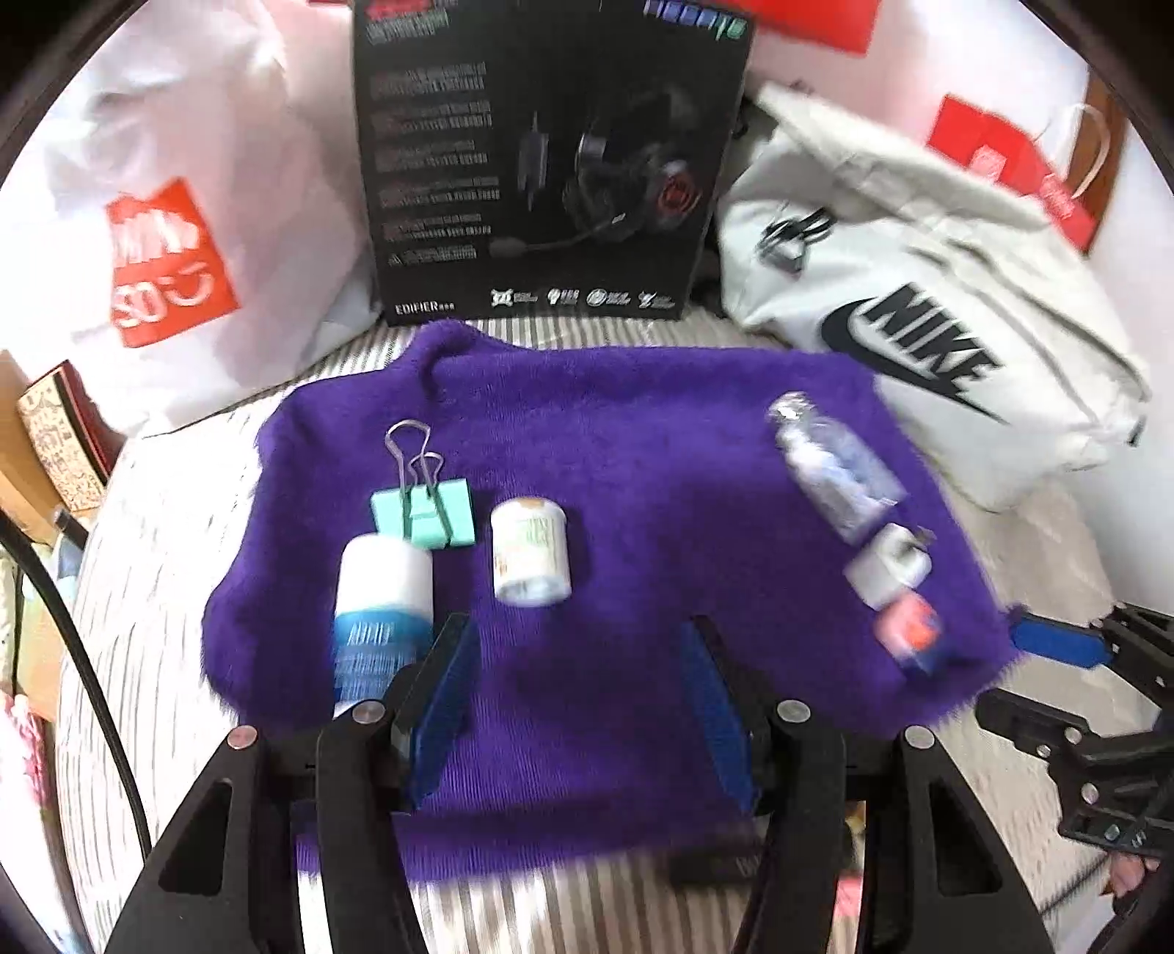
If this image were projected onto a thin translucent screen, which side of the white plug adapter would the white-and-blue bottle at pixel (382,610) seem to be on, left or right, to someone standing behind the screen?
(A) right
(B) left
A
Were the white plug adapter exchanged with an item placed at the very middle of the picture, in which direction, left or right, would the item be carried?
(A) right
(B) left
A
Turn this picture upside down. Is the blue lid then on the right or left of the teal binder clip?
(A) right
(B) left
B
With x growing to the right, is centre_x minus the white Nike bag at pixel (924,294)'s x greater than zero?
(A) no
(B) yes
A
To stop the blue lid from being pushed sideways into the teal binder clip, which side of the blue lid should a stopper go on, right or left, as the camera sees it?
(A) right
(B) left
B
